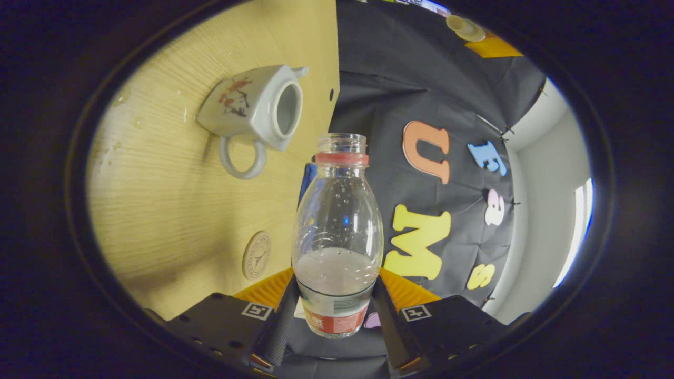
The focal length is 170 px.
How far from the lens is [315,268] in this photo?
0.310 ft

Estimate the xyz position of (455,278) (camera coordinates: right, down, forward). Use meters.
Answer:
(0.586, 0.482, 0.588)

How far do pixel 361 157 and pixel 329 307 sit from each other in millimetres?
118

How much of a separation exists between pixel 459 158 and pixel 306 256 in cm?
96.7

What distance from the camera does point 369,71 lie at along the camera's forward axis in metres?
0.662

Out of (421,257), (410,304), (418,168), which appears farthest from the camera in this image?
(418,168)

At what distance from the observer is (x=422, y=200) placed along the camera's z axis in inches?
25.70

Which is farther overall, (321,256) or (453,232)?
(453,232)

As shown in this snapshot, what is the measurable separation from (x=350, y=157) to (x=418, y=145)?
747 mm

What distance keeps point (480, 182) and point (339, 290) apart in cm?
104.2

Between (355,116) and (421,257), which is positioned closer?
(421,257)

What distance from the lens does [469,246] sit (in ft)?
2.069

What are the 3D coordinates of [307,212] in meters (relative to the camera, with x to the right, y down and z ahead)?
(-0.019, 0.013, 0.101)

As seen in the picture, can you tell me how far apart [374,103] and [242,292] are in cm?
88.5

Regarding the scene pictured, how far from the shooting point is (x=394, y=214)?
0.629 metres

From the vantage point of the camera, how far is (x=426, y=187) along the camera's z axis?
0.667m

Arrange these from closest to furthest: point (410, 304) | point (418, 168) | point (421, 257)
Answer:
point (410, 304) → point (421, 257) → point (418, 168)

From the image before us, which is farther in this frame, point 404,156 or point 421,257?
point 404,156

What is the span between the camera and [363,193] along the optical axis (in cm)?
10.0

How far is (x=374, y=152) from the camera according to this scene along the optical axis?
2.180 ft

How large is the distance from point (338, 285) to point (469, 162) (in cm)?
102.4

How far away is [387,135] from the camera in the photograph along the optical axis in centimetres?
68.3

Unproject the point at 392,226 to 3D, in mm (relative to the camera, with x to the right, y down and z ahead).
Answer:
(208, 145, 620)
